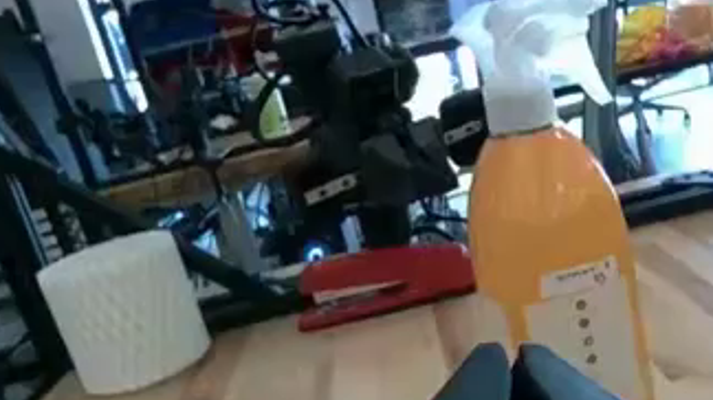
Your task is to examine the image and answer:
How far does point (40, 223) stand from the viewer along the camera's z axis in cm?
78.8

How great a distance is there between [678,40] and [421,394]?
1921mm

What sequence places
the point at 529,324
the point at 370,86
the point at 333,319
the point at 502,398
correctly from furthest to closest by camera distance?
the point at 333,319, the point at 370,86, the point at 529,324, the point at 502,398

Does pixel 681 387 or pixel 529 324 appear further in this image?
pixel 681 387

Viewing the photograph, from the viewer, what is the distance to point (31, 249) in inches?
29.68

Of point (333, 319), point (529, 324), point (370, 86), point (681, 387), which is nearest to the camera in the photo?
point (529, 324)

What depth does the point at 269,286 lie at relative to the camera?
2.512ft

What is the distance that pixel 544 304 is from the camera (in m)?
0.321

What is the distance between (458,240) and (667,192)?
260 mm

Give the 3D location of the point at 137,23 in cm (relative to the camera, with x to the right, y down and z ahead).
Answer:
(-90.0, -73.5, 322.5)

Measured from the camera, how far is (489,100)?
33.2cm

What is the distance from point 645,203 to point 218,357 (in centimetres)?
48.3

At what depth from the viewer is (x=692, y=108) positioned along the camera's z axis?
4438 mm

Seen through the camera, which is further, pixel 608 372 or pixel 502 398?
pixel 608 372

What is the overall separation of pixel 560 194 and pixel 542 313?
5.6cm

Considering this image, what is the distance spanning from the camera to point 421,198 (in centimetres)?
56.6

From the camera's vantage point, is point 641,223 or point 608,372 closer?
point 608,372

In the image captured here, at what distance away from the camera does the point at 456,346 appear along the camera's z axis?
0.580 meters

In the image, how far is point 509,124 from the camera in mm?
328

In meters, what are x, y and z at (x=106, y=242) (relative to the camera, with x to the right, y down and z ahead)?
(-0.238, 0.043, 0.730)

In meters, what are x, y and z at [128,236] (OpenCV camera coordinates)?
(-0.231, 0.039, 0.776)

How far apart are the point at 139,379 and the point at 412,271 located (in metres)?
0.268

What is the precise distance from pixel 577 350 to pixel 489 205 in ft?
0.264
